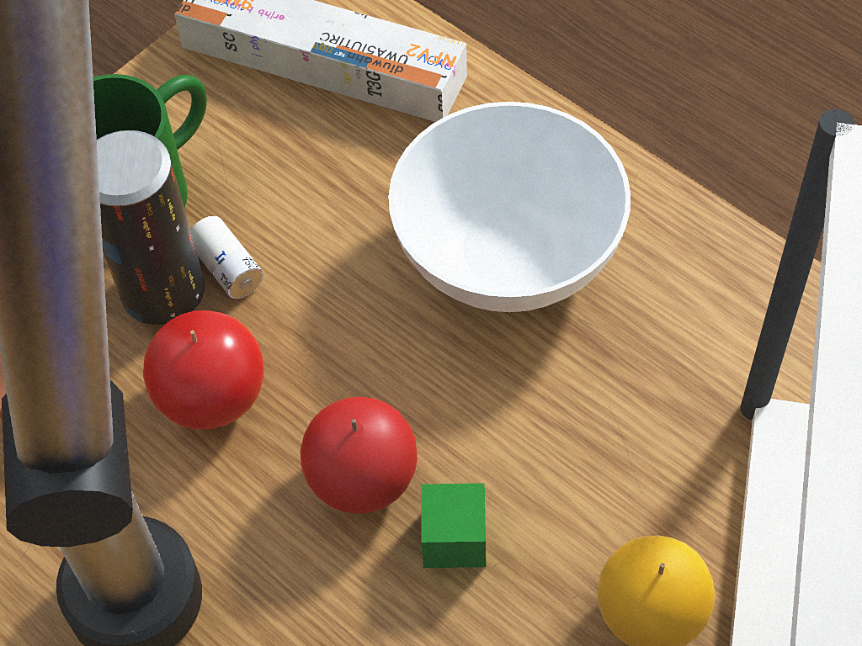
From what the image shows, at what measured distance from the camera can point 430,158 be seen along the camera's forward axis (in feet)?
3.287

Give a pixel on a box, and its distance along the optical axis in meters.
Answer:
[331,50], 1.059 meters

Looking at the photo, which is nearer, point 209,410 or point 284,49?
point 209,410

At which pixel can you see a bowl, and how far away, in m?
[509, 205], 1.024 m

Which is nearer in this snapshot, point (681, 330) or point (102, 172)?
point (102, 172)

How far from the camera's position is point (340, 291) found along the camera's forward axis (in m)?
1.000

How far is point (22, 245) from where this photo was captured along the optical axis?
56.9cm

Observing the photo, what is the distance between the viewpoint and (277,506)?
922 millimetres

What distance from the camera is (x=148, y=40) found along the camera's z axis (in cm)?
232.3

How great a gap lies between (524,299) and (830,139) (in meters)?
0.253

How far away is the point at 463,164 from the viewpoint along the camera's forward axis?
3.339 ft

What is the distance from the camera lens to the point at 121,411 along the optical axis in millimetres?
756

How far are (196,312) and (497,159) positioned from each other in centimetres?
22.5

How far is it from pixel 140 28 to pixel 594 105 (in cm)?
67.7

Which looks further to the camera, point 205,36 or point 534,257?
point 205,36

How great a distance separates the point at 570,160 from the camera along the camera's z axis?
3.307ft

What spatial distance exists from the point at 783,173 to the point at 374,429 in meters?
1.403

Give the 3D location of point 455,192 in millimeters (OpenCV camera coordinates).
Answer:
(16, -84, 1019)

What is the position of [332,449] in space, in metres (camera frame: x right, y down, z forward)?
(-0.054, 0.070, 0.876)
